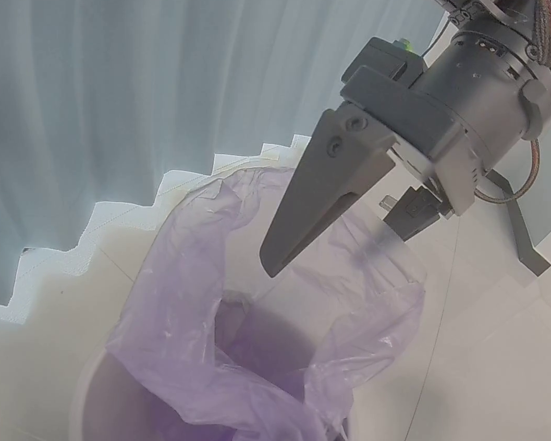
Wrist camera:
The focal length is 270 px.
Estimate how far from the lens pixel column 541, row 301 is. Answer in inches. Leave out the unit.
30.9
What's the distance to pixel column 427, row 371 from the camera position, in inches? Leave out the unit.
18.3
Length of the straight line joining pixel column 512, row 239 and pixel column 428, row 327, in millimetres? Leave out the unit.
1061
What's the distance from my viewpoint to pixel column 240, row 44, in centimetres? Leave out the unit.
66.8
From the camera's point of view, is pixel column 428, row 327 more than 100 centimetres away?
no
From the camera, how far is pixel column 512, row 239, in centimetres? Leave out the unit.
112.9
